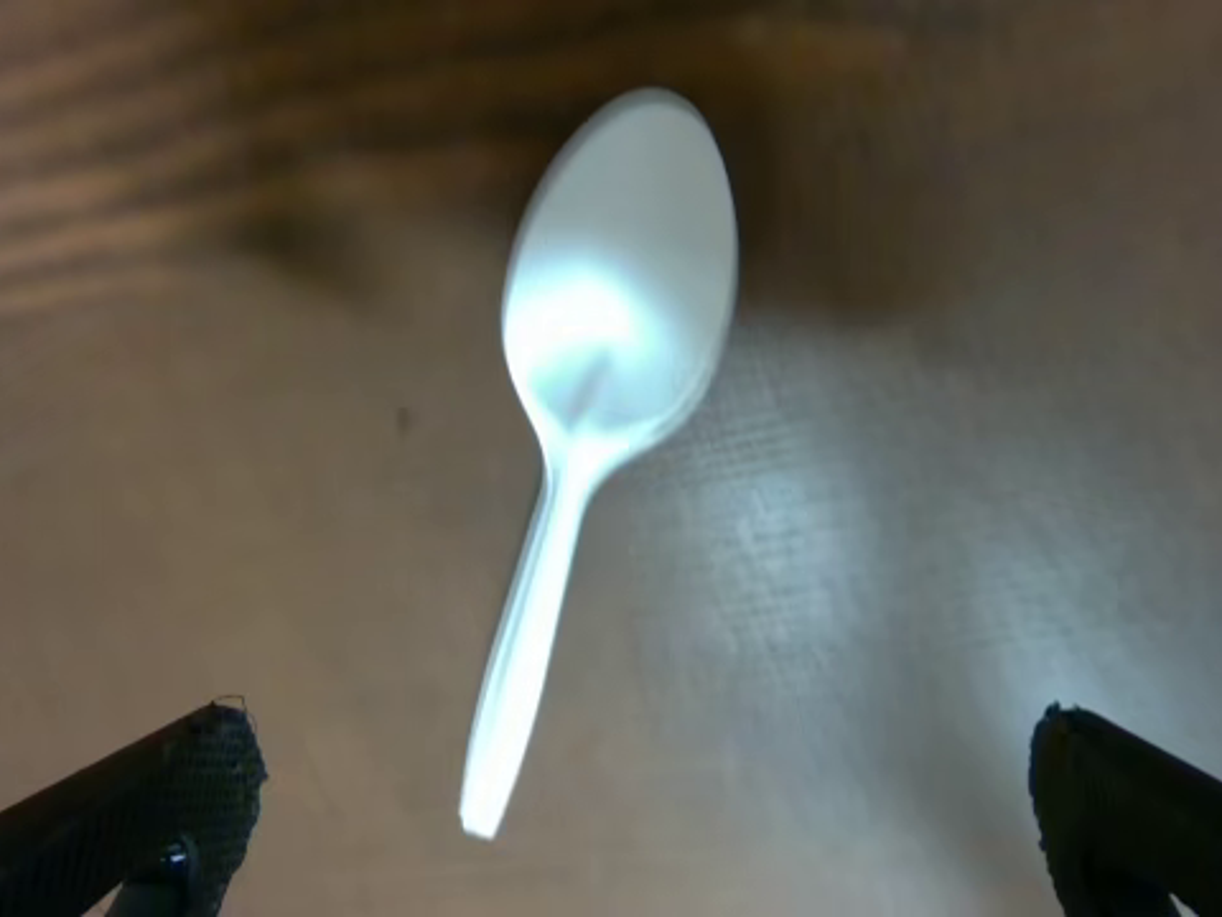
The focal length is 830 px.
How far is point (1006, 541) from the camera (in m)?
0.158
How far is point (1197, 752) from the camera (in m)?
0.170
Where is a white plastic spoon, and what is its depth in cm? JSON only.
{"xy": [619, 289], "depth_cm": 14.8}
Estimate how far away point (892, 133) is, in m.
0.136
